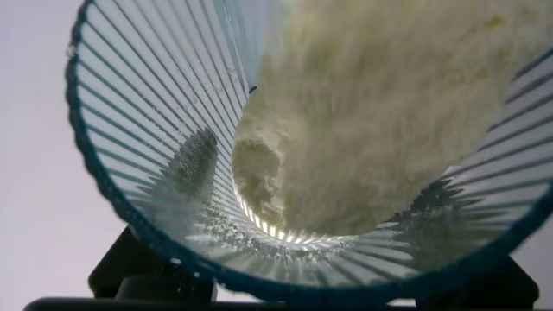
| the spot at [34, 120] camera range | 30cm. |
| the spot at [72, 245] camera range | 30cm. |
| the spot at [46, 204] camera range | 31cm. |
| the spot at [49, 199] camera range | 31cm. |
